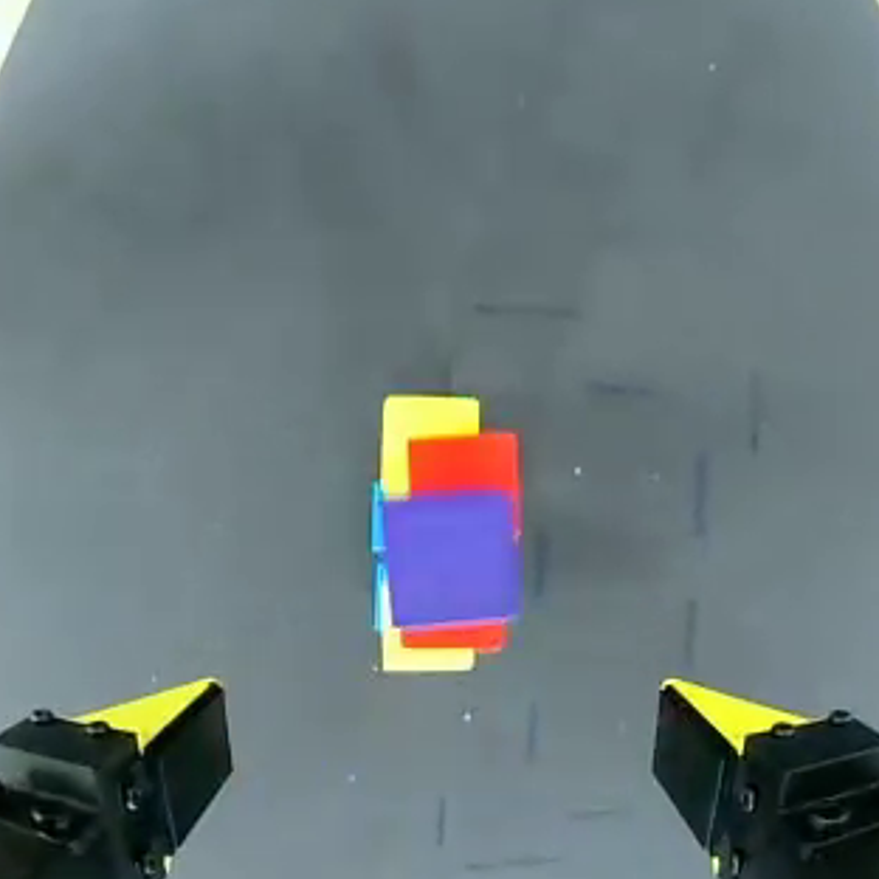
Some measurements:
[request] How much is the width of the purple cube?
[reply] 3.4 cm
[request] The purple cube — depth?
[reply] 15.6 cm
